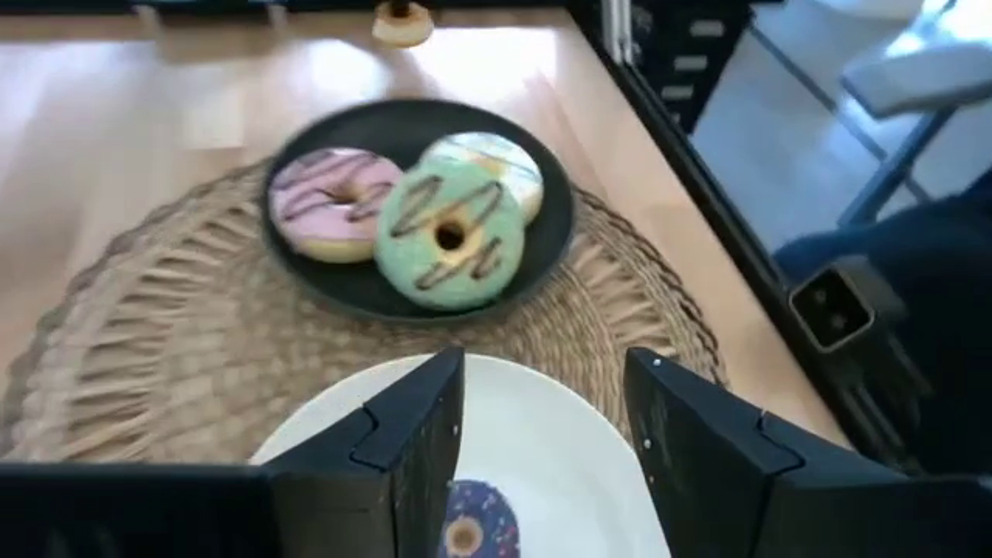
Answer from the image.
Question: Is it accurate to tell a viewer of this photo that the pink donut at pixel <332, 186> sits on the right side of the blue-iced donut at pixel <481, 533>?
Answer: no

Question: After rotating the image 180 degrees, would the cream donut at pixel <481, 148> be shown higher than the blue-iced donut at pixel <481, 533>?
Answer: no

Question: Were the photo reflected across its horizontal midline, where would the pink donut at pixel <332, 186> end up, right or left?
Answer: left

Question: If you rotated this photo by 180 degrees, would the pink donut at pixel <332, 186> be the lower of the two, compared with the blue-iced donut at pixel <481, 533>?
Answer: yes

